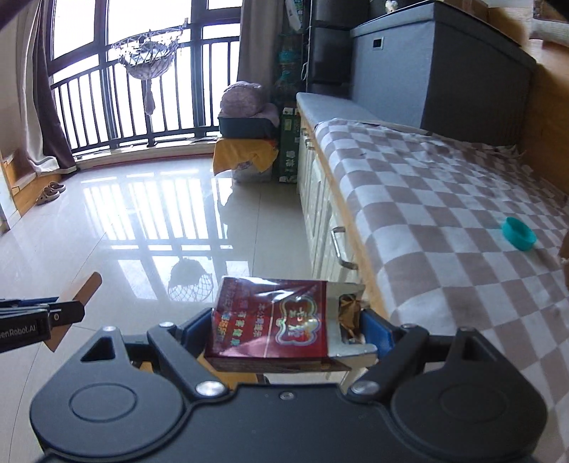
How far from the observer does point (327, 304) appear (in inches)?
5.17

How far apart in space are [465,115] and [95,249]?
1.514 m

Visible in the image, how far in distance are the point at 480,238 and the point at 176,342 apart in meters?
0.290

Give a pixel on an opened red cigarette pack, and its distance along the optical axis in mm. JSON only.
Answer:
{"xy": [274, 321], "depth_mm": 123}

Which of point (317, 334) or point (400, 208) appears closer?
point (317, 334)

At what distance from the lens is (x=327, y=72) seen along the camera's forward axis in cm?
107.0

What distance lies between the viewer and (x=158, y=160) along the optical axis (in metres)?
1.905

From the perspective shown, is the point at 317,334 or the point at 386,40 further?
the point at 386,40

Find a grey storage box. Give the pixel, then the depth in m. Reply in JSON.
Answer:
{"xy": [445, 68], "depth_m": 0.419}

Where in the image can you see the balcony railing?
[142, 118]

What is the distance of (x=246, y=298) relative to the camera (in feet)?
0.430

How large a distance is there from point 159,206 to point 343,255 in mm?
1242

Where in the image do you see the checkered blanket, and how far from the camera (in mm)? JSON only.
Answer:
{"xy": [445, 214], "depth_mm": 264}

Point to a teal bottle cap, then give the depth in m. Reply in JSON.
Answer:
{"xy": [518, 233], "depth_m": 0.244}

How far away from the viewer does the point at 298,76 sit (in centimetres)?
140.8

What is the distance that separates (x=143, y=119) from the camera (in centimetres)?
175.5

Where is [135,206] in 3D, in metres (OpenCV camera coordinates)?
(-0.909, -0.240, 1.339)

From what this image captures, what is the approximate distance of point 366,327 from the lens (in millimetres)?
121

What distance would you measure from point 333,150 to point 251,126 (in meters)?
1.056

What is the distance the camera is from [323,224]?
67.2 centimetres

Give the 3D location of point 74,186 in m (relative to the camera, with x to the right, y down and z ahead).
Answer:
(-1.801, -0.508, 1.607)

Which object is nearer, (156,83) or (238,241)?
(238,241)
